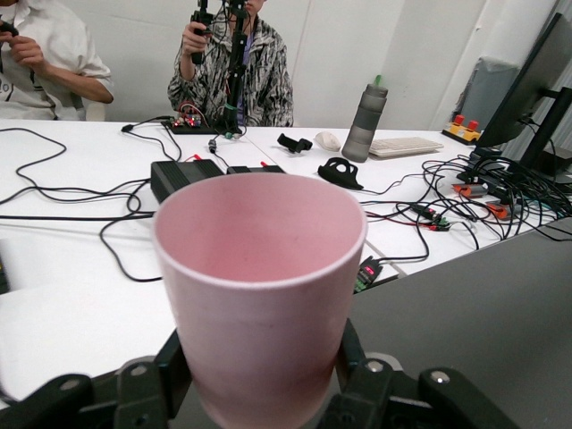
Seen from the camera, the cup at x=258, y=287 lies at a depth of 0.080 meters.
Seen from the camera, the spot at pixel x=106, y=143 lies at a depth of 0.768 meters.
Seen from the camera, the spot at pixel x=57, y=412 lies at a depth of 0.095 meters.
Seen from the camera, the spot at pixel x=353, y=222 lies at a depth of 0.121 meters.
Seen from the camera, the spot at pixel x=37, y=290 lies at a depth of 0.405 meters.
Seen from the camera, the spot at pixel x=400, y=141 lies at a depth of 1.273 meters.
